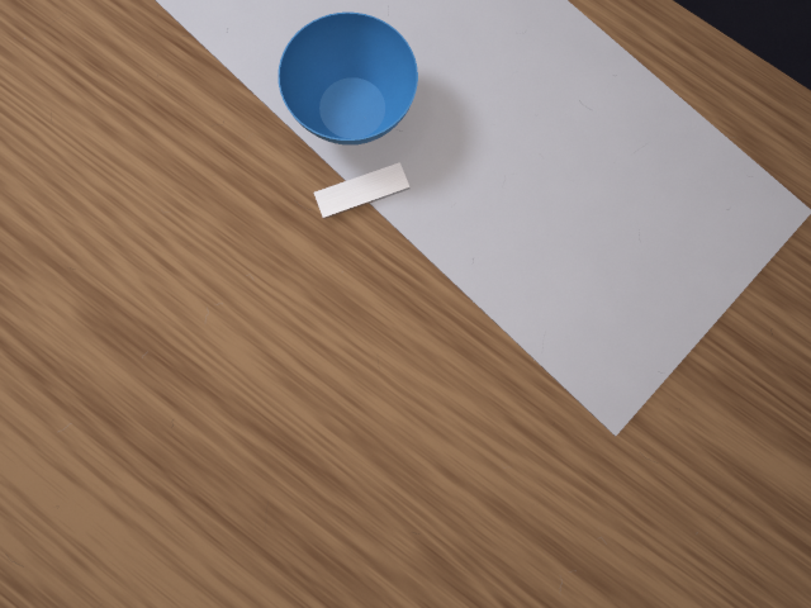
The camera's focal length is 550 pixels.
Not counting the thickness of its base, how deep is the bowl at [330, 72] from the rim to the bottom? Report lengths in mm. 45 mm
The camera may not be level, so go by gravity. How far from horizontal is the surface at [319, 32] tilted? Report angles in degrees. 73°
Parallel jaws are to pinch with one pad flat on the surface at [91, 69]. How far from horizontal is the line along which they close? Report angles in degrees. 90°
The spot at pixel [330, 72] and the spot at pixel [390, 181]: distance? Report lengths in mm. 98 mm
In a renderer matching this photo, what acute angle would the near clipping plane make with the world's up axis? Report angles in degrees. 81°
